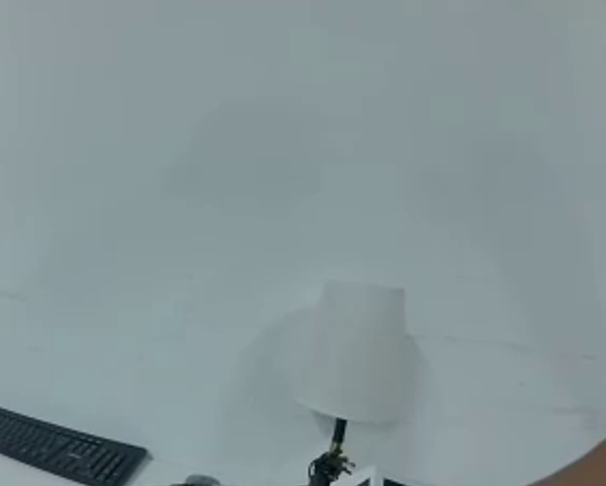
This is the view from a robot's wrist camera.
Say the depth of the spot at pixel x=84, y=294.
52.2 cm.

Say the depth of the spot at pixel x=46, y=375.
49.0 cm.

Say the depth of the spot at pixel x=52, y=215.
54.0 cm.

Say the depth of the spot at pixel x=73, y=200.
54.8 cm.

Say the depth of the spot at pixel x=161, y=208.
55.7 cm.

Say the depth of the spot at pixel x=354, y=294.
43.5 cm.

